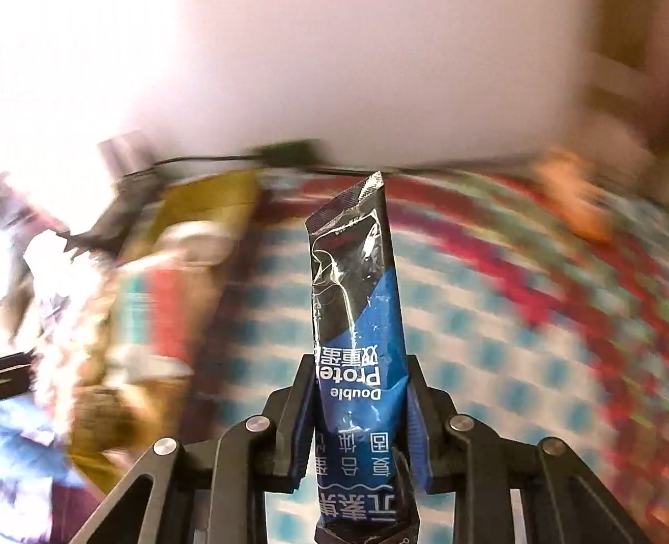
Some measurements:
The photo places the surface at column 570, row 428 at a depth of 13.7 cm.
The depth gap between the surface at column 475, row 293 and the farther surface at column 415, row 107 is 5.0 cm.
The dotted tablecloth at column 513, row 346 lies at roughly 18.2 cm from the camera.
